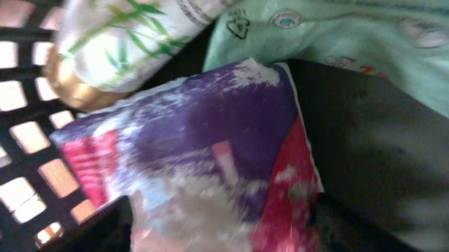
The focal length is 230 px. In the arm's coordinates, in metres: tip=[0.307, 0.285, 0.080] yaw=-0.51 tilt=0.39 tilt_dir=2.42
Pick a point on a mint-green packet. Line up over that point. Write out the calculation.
Mint-green packet: at (337, 42)
Spot straight below the gripper: (223, 206)
Offset right in the image ≈ 0.035 m
Offset up in the image ≈ 0.064 m
Image right, in the arm's axes = (cos(yaw), sin(yaw)) = (cos(-0.51), sin(-0.51)) = (0.873, -0.488)
Image up, in the arm's axes = (-sin(yaw), cos(yaw)) = (0.488, 0.873)
Move = offset right × image right + offset up × image up = 0.035 × (0.873, -0.488) + 0.064 × (0.488, 0.873) = (0.062, 0.039) m
Target = tip + move = (0.307, 0.285) + (0.062, 0.039) = (0.369, 0.324) m
Length of the move = √(0.062² + 0.039²) = 0.073 m
Lined up before the move (within 0.02 m)? 0.073 ≥ 0.02, so no
